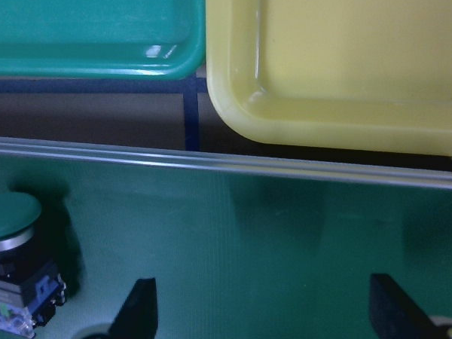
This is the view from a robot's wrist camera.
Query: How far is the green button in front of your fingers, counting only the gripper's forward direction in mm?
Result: 32
